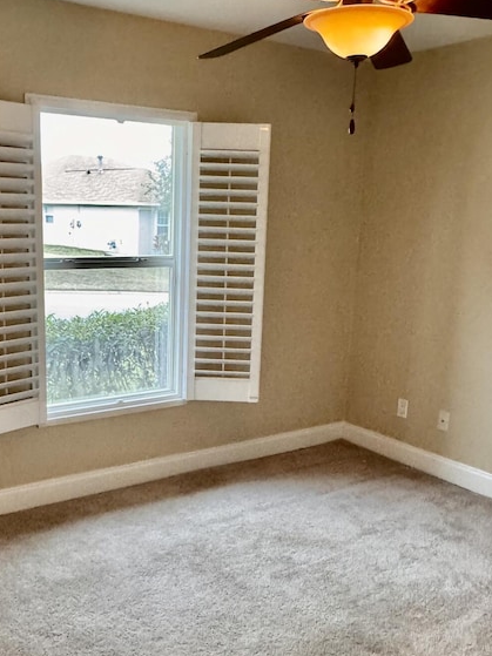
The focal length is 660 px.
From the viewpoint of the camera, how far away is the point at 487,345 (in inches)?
150

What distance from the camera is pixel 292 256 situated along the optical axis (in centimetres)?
422

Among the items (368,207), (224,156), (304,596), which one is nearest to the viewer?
(304,596)

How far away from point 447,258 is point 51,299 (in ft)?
7.47

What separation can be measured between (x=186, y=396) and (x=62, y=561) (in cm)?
128

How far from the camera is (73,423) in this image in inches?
138

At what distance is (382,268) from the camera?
4391mm

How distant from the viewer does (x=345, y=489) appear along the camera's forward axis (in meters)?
3.85

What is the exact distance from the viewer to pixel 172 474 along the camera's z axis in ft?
12.9

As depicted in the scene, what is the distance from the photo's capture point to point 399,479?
13.3 ft

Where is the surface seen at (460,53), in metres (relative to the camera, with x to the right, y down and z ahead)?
(1.18, -1.51, 3.85)

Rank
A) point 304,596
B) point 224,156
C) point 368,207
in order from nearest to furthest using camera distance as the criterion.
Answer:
point 304,596, point 224,156, point 368,207

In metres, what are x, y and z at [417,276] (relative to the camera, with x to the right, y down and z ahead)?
(1.04, -0.31, 4.18)

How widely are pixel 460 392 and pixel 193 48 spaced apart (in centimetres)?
245

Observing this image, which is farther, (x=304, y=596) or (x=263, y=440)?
(x=263, y=440)

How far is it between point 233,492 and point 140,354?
3.12 ft

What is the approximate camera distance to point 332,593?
9.05ft

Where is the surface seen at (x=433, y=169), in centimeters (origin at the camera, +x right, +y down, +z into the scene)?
(109, -92, 404)

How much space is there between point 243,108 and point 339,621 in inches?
109

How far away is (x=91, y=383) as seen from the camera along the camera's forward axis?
12.0ft

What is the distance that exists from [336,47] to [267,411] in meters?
2.57

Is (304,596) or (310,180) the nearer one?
(304,596)
